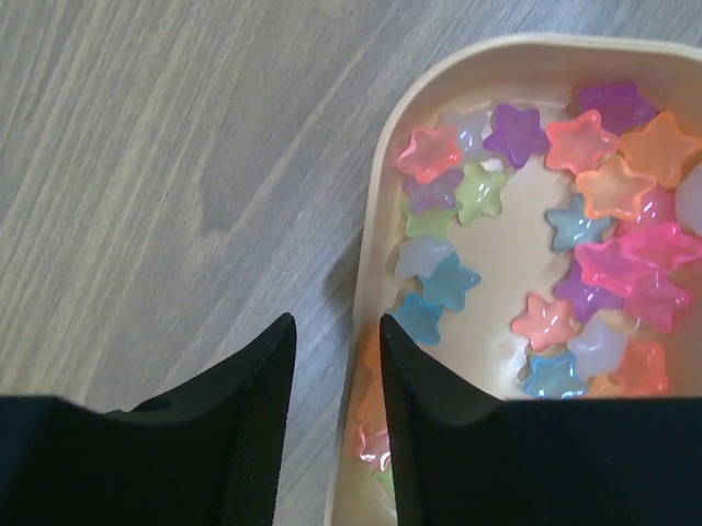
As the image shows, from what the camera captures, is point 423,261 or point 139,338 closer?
point 423,261

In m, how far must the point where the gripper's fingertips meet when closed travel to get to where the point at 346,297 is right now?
0.025

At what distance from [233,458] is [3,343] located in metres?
0.216

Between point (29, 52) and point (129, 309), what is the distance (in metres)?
0.118

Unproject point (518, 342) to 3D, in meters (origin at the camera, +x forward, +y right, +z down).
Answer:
(0.156, 0.060, 0.027)

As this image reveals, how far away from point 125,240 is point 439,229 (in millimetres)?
137

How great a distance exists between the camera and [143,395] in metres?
0.204

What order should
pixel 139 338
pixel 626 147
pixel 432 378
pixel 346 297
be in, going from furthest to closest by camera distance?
pixel 139 338 → pixel 346 297 → pixel 626 147 → pixel 432 378

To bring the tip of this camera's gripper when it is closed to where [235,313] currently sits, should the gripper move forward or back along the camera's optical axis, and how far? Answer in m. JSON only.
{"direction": "forward", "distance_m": 0.036}

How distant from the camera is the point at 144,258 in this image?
0.622 ft

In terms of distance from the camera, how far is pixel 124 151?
0.597 ft

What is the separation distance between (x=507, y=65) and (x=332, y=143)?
6.6 cm

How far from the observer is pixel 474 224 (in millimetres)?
150

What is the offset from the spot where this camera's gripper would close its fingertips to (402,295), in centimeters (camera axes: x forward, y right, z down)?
(0.9, 2.4, -0.9)

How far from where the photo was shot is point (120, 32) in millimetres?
172

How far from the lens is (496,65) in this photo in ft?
0.426

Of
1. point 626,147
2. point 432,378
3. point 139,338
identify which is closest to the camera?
point 432,378

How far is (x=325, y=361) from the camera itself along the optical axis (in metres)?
0.180

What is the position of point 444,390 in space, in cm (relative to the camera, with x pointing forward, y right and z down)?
(8.2, 1.7, 2.4)

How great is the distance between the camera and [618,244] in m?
0.137

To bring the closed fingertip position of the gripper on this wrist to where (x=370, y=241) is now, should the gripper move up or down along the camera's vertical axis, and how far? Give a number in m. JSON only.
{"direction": "up", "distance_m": 0.028}

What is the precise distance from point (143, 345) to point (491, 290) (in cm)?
15.7

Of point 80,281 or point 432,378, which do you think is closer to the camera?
point 432,378

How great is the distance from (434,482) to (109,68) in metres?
0.198

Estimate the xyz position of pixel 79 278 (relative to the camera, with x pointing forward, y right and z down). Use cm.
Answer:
(19.9, -12.8, 0.5)

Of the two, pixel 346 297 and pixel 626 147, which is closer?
pixel 626 147

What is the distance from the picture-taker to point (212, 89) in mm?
169
